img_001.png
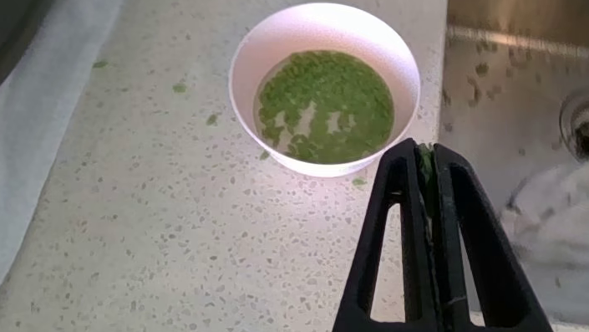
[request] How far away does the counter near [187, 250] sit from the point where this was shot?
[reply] 35.3 centimetres
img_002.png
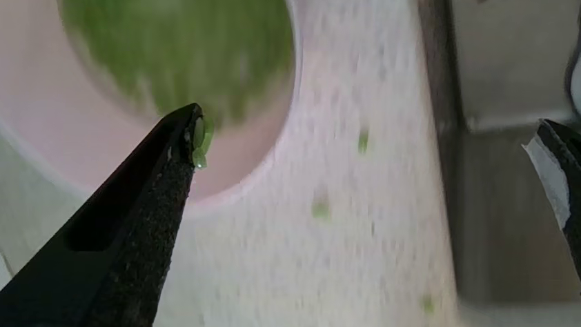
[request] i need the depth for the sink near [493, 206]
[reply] 28.1 centimetres
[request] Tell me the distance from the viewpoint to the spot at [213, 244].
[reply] 23.1 centimetres
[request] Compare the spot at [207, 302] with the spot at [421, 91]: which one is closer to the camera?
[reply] The spot at [421, 91]
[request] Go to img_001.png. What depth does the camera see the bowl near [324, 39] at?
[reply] 37.5 centimetres
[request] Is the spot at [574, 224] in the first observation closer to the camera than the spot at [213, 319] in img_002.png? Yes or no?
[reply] No
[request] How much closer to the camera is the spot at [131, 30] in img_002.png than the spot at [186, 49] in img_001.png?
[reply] 20.8 centimetres
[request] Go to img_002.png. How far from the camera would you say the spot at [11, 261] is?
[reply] 27.8 centimetres
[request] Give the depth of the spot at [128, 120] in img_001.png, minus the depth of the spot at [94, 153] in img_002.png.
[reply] 19.0 centimetres
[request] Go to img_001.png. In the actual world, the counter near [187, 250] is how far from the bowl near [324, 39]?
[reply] 16.8 centimetres
